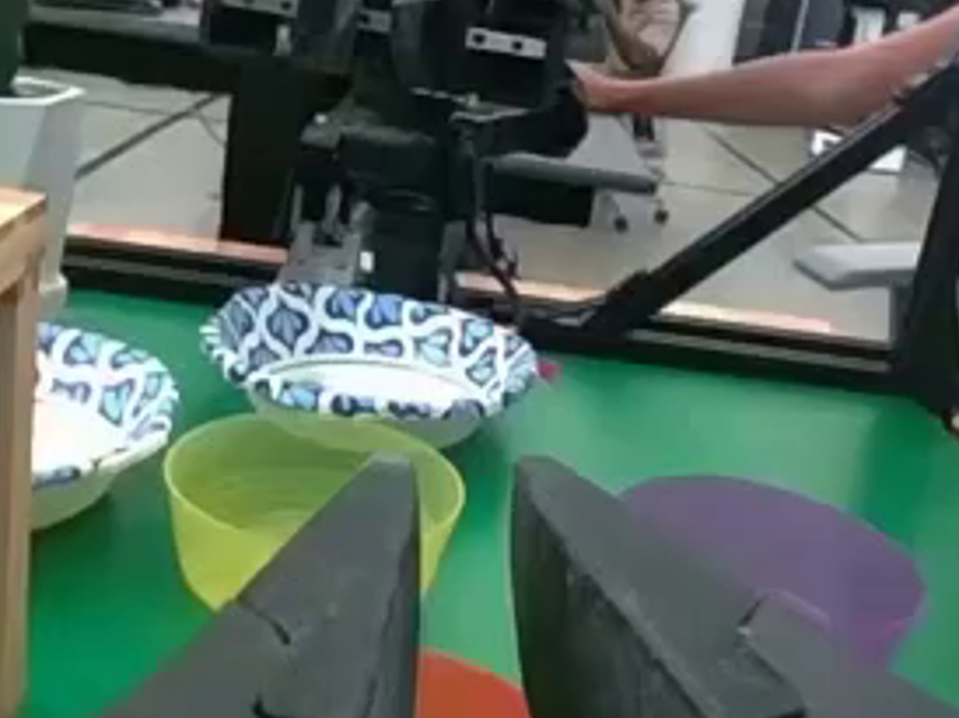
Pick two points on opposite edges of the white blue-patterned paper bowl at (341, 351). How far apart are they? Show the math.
True size ≈ 17.5 cm
Edge pixels: (210, 355), (538, 375)
Size in pixels = √((538 − 210)² + (375 − 355)²) = 329 px
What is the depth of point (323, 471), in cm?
50.9
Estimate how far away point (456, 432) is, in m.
0.56
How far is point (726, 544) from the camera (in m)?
0.48
